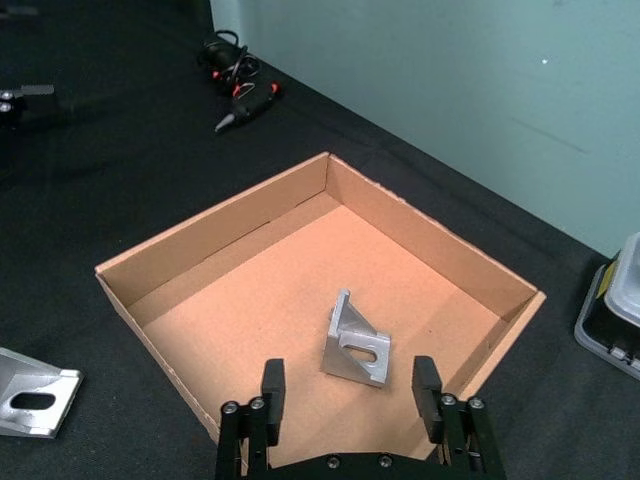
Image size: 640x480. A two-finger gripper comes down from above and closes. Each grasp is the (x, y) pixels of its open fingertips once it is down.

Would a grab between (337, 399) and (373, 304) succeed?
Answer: Yes

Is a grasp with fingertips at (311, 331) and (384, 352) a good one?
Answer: Yes

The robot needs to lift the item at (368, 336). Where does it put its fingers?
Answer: [[295, 372], [389, 313]]

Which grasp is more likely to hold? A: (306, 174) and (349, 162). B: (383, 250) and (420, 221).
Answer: B

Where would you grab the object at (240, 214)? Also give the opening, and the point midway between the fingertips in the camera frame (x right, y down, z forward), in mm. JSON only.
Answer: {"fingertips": [[102, 342], [169, 328]], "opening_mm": 39, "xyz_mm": [-112, 58, 239]}

